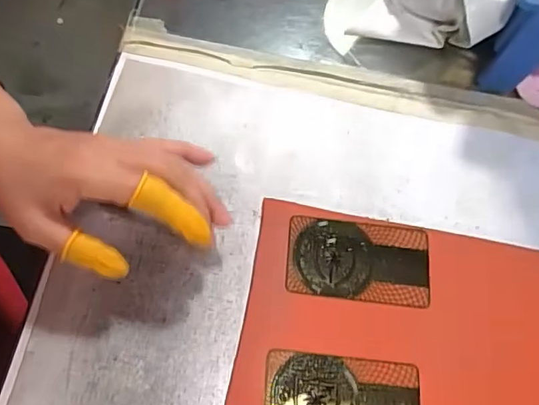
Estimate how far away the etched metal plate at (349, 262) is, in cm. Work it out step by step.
Opposite edges: (288, 252), (429, 269)
Actual size: about 8.7 cm
Size in pixels = sqrt((429 - 288)^2 + (269 - 252)^2) = 142 px
Focal length: about 490 px
Depth = focal length * actual size / size in pixels = 490 * 8.7 / 142 = 30.0 cm
